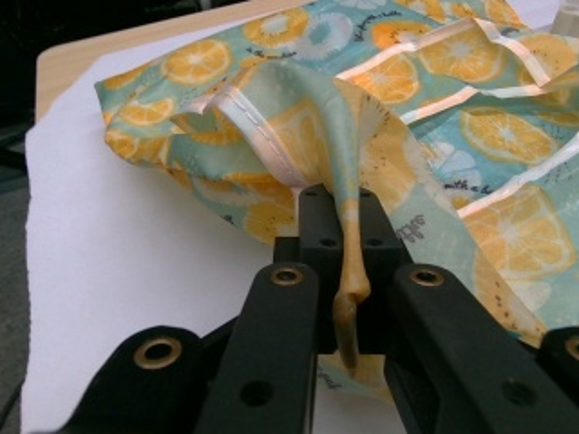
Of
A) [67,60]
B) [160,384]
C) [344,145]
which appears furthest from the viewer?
[67,60]

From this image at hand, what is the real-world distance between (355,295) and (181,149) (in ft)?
0.401

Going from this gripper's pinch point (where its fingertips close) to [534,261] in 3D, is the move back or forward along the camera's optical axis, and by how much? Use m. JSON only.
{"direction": "forward", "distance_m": 0.061}

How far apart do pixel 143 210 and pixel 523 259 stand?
0.222m

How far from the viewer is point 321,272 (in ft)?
0.280

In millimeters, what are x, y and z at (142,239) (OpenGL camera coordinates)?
(-90, -14, -246)

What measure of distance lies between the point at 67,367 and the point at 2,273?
1.059 metres

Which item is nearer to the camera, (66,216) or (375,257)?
(375,257)

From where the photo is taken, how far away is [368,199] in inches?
4.15

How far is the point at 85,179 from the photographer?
0.940 feet

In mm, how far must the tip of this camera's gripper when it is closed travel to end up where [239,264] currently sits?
128

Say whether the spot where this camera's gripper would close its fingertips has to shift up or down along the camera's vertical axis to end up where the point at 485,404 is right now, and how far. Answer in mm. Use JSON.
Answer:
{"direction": "down", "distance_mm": 21}

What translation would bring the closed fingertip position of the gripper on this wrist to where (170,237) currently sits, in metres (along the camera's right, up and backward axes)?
(-0.088, -0.011, -0.135)

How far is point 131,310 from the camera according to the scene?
216 millimetres

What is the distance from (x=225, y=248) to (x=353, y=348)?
0.160 meters

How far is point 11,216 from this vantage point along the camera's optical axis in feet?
3.852

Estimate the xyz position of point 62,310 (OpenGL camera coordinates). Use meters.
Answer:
(-0.124, -0.051, -0.220)

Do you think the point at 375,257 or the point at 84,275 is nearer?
the point at 375,257

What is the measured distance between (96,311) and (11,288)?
1.001m

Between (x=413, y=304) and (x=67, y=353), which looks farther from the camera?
(x=67, y=353)

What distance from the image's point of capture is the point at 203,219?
0.253 meters

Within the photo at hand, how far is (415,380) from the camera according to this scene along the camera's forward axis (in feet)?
0.237

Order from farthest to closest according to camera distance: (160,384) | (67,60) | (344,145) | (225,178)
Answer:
(67,60) > (225,178) > (344,145) > (160,384)

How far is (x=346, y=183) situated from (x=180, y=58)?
22.7cm

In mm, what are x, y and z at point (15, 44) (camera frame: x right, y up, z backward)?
(-873, 552, -1290)

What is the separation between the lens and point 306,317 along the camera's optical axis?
0.064 metres

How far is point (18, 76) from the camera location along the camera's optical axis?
1.334m
